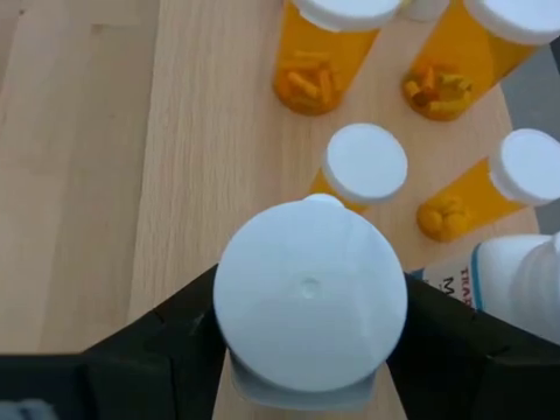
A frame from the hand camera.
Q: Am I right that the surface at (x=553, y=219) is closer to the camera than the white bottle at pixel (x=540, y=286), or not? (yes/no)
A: No
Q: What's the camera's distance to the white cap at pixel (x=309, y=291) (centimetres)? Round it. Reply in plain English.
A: The camera is 8 centimeters from the white cap at pixel (x=309, y=291).
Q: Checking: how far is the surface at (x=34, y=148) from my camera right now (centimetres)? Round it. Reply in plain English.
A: The camera is 21 centimeters from the surface at (x=34, y=148).
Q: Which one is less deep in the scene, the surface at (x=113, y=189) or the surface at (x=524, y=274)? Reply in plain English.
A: The surface at (x=524, y=274) is closest.
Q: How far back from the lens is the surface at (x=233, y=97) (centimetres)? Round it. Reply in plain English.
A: I'd estimate 19 centimeters.
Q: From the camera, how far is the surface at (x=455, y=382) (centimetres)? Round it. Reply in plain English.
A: 7 centimeters.
